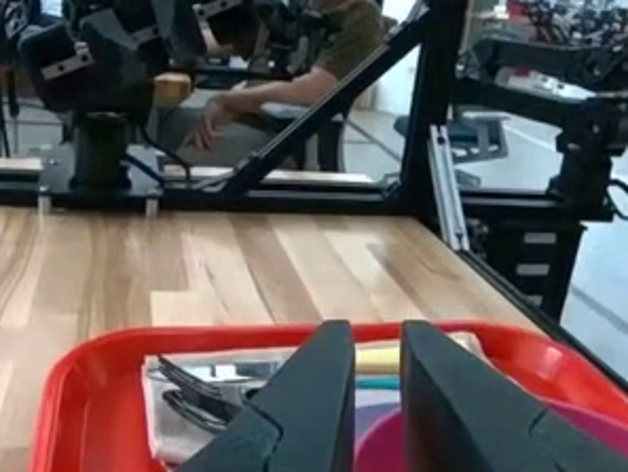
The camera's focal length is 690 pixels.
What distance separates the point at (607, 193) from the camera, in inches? It's about 34.9 inches away.
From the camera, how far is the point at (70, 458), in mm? I'd estimate 349 millimeters.
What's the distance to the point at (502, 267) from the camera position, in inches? The camera is 34.3 inches from the point at (502, 267).
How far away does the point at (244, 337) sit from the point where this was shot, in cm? 46.6 centimeters or so.
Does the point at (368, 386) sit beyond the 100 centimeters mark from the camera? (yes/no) no
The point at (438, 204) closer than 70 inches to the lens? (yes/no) yes
